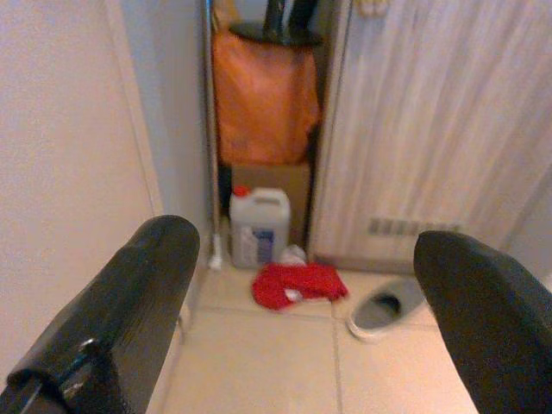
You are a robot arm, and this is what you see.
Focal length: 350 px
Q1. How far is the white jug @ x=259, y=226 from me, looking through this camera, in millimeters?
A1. 953 mm

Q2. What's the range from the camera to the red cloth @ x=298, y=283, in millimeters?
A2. 982 mm

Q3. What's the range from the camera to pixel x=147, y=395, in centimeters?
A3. 7.3 cm

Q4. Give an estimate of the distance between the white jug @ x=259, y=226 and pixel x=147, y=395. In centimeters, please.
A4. 88.1 cm

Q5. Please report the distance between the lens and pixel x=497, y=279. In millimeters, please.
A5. 71 mm

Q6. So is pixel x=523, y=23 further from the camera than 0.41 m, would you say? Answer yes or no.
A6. yes

